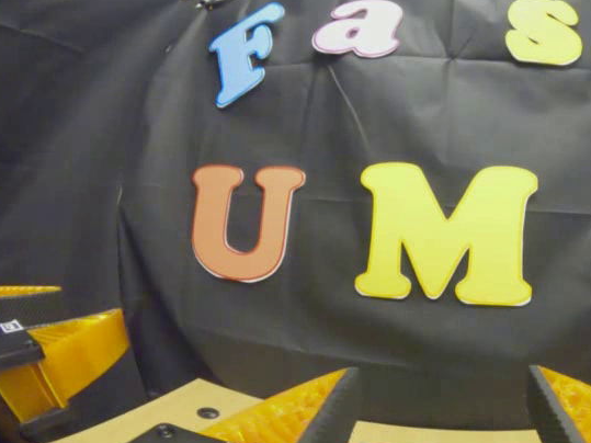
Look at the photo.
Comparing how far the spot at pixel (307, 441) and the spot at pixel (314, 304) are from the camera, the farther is the spot at pixel (314, 304).
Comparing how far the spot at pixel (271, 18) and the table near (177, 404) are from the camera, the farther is the spot at pixel (271, 18).
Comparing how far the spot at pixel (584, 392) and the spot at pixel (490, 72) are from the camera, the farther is the spot at pixel (490, 72).
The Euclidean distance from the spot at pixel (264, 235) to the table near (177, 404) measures 53.2 cm.
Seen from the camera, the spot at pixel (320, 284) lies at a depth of 72.4 cm.
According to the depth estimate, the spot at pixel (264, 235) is 79.2 cm from the camera.
